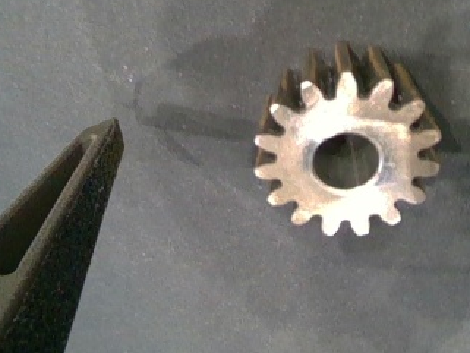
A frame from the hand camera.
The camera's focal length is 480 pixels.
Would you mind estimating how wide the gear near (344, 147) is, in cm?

That'd be about 3.9 cm.

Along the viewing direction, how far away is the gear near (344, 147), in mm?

Around 120 mm.

